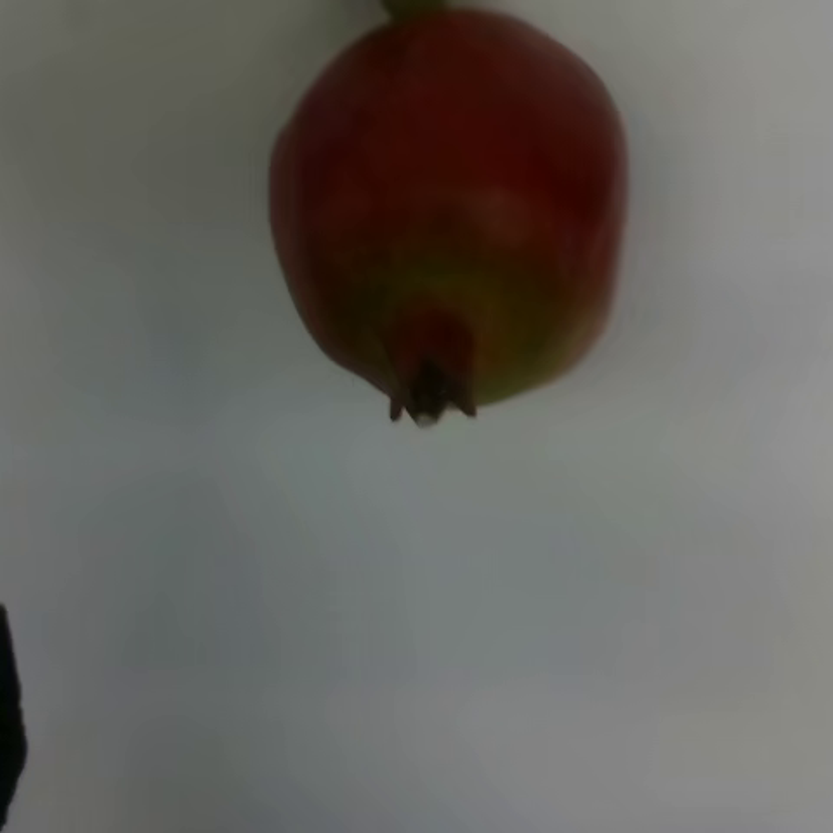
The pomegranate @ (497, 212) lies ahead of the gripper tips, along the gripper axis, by eight centimetres.
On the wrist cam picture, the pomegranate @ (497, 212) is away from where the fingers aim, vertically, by four centimetres up.
